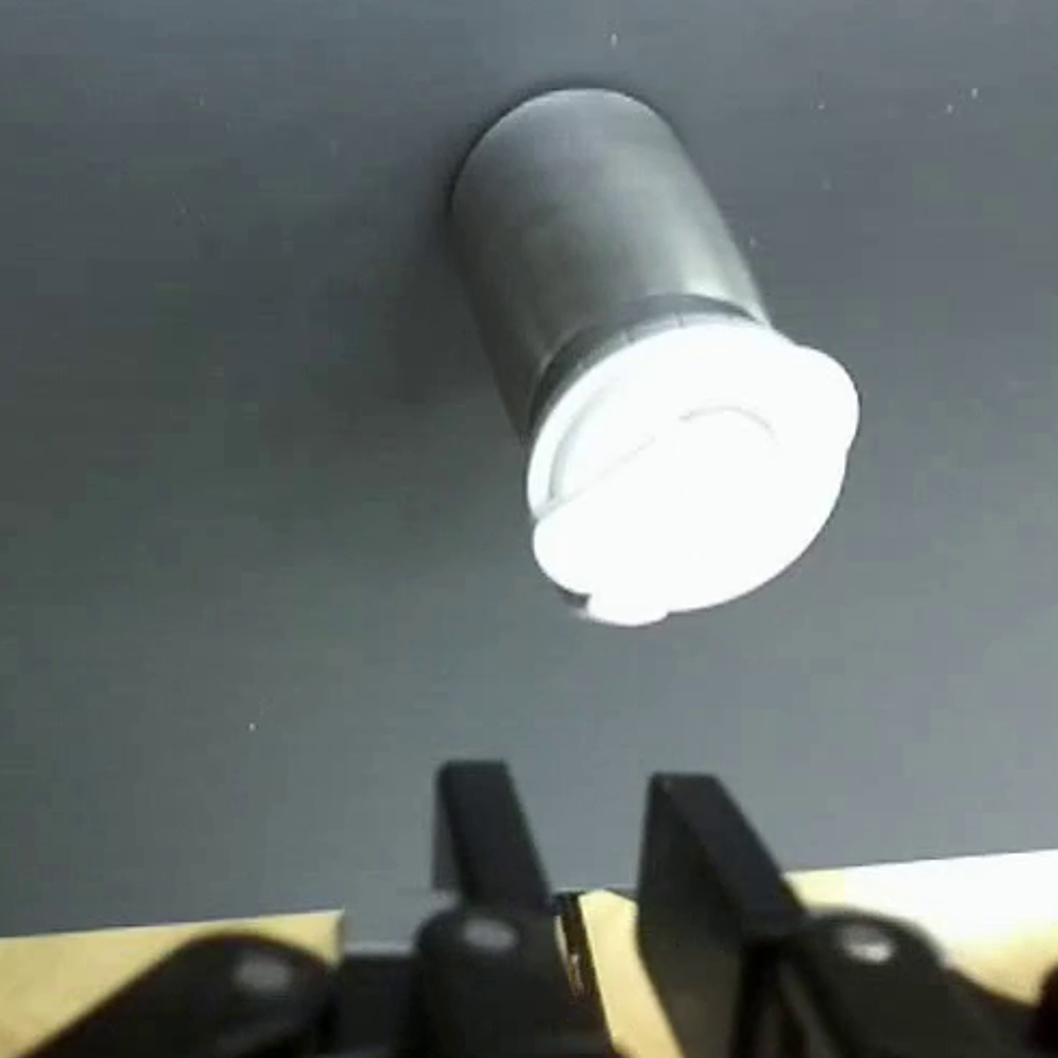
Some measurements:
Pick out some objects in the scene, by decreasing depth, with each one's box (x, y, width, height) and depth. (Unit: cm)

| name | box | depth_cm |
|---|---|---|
| white round lid | [528, 315, 330, 310] | 42.9 |
| metal canister with white lid | [450, 88, 408, 537] | 42.7 |

